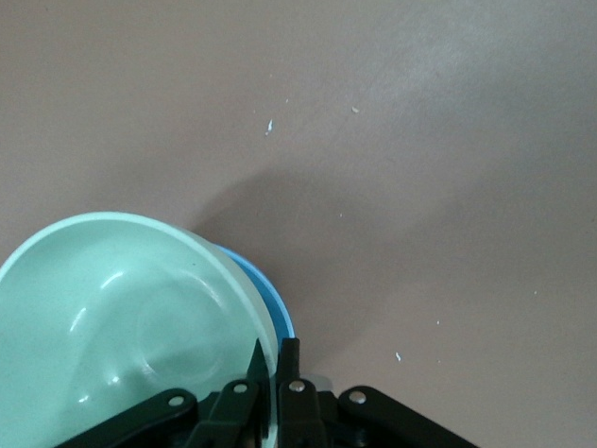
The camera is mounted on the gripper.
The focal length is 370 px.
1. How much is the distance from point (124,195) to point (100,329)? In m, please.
0.107 m
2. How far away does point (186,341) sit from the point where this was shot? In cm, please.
19.6 cm
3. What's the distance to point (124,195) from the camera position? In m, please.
0.261 m
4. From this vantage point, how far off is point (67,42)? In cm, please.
25.1 cm
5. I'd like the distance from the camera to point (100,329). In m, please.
0.189 m
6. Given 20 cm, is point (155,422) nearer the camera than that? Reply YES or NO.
YES
